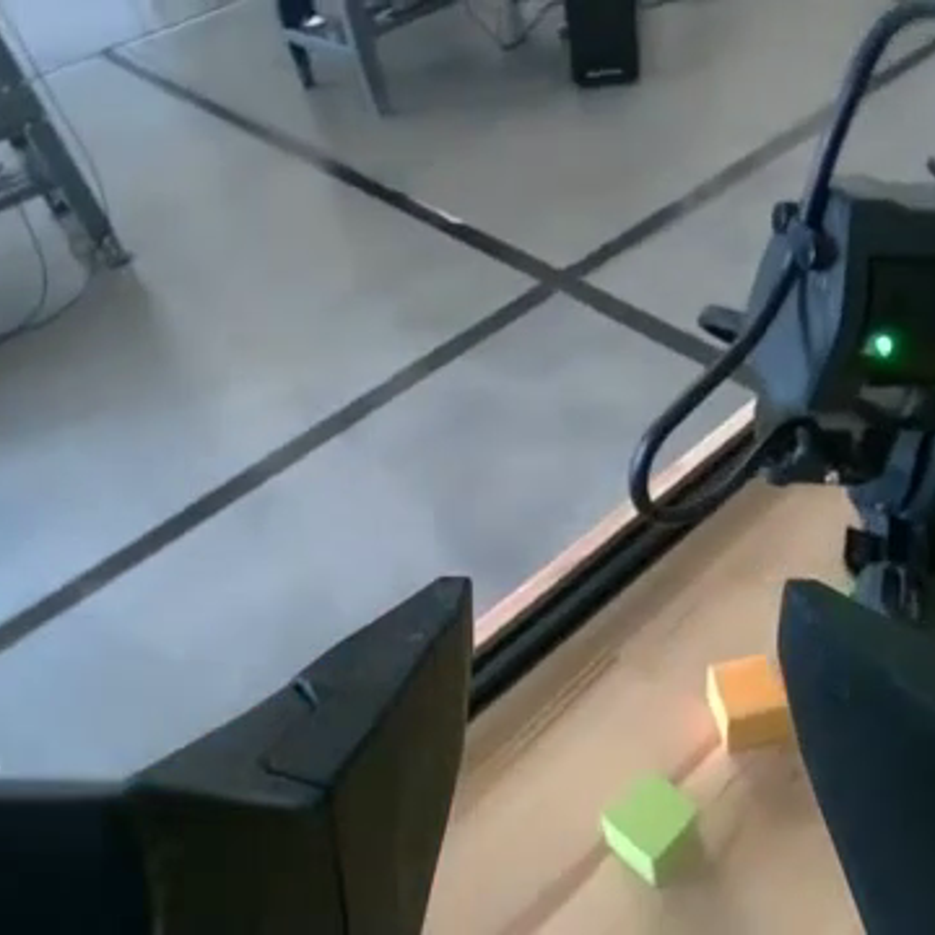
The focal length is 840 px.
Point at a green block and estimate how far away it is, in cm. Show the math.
Location: (648, 822)
Edge pixels: (622, 859), (685, 796)
Span in pixels = sqrt((685 - 622)**2 + (859 - 796)**2) = 89 px
Actual span ~ 3.7 cm
Depth = focal length * actual span / span in pixels = 840 * 3.7 / 89 = 34.9 cm
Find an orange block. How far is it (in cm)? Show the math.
Location: (746, 679)
Edge pixels: (739, 661), (756, 745)
Span in pixels = sqrt((756 - 739)**2 + (745 - 661)**2) = 86 px
Actual span ~ 3.9 cm
Depth = focal length * actual span / span in pixels = 840 * 3.9 / 86 = 38.1 cm
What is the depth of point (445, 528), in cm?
169.0
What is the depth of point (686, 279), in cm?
220.1
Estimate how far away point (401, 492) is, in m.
1.785
